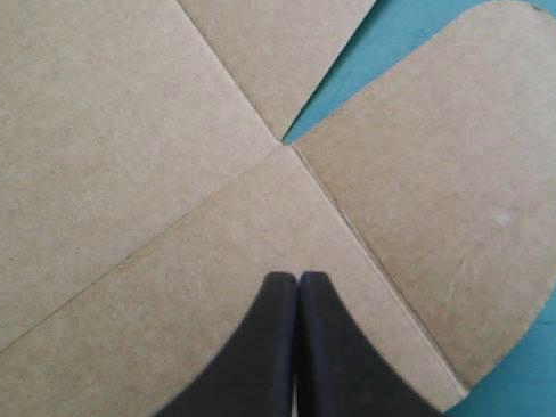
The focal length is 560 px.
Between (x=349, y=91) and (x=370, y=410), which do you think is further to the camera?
(x=349, y=91)

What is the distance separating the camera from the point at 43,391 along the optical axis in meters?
0.185

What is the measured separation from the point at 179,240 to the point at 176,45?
7.3 centimetres

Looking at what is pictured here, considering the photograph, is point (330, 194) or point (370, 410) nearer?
point (370, 410)

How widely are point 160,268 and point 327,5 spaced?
0.361 ft

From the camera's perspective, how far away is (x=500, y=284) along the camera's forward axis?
181 millimetres

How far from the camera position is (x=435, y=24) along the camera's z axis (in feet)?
0.630

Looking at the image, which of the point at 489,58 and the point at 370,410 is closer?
the point at 370,410

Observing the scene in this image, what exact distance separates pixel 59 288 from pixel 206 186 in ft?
0.193

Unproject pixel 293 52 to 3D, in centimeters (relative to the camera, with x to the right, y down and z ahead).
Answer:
(0.6, -5.6, 20.0)

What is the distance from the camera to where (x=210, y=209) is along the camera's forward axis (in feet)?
0.639

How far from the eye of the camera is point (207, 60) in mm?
205

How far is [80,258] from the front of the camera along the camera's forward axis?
0.638 ft

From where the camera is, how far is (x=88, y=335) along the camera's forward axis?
7.40 inches

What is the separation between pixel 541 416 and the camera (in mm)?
177

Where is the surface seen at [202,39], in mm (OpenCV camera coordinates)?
(-28, -63, 207)

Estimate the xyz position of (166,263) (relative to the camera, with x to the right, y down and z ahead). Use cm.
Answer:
(-3.7, 1.8, 19.1)

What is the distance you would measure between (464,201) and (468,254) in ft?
0.057

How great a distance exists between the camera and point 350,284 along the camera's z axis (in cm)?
18.4

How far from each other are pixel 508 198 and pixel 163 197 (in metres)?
0.116

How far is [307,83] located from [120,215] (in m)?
0.080
